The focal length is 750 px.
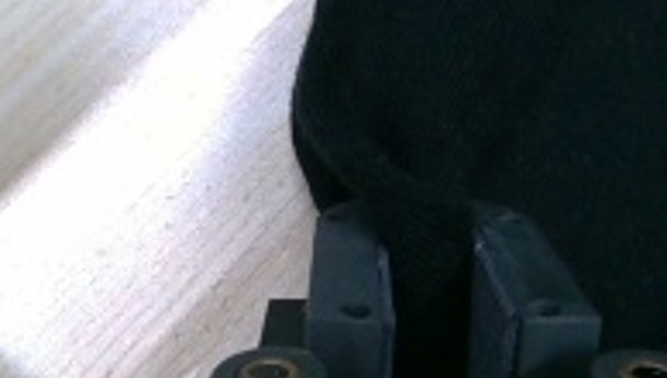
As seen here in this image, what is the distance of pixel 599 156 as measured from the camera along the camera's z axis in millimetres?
110

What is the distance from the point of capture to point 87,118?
11.9 cm

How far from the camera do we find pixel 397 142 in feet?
0.34

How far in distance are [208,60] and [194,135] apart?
0.52 inches

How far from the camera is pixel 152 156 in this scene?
0.12m

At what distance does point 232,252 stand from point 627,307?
0.193ft

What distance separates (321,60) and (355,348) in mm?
48

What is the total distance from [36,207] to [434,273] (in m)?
0.06

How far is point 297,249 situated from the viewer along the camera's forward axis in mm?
115

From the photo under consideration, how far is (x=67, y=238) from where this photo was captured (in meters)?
0.11

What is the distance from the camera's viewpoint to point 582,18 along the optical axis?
117mm

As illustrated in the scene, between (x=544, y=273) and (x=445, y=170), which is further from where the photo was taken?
(x=445, y=170)

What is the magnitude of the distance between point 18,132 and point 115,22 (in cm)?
2.3

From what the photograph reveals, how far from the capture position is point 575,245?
0.346ft

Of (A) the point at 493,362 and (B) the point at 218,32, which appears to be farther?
(B) the point at 218,32

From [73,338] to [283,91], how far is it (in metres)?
0.05

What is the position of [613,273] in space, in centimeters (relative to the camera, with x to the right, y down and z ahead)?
(4.0, 1.2, 10.5)

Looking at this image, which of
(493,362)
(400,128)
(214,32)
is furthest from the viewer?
(214,32)

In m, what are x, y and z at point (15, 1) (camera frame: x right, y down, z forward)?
(-0.050, -0.029, 0.124)

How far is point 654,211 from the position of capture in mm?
109

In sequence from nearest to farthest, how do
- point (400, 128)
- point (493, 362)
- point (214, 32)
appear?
point (493, 362)
point (400, 128)
point (214, 32)

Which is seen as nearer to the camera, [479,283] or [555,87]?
[479,283]

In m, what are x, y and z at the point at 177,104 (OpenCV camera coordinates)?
(-0.025, -0.013, 0.121)
